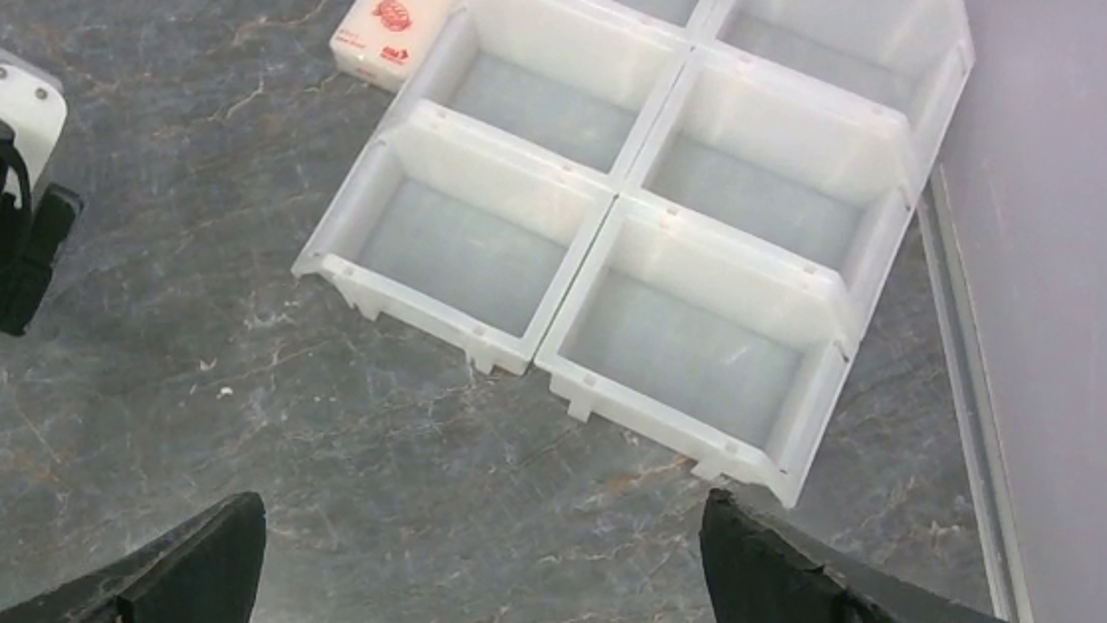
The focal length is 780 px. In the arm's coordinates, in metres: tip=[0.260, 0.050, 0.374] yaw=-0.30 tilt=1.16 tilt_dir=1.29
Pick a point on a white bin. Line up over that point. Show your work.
White bin: at (457, 233)
Spot straight below the gripper: (510, 600)
Offset right in the picture ≈ -0.033 m
Offset up in the picture ≈ 0.257 m
Picture right, in the arm's axes = (cos(yaw), sin(yaw)) = (cos(-0.30), sin(-0.30)) = (0.955, -0.296)
Picture up, in the arm's axes = (-sin(yaw), cos(yaw)) = (0.296, 0.955)
Move = offset right × picture right + offset up × picture up = -0.033 × (0.955, -0.296) + 0.257 × (0.296, 0.955) = (0.045, 0.255) m
New position = tip + move = (0.260, 0.050) + (0.045, 0.255) = (0.305, 0.305) m
Distance to move = √(0.045² + 0.255²) = 0.259 m
Lined up already (within 0.02 m)? 0.259 ≥ 0.02, so no
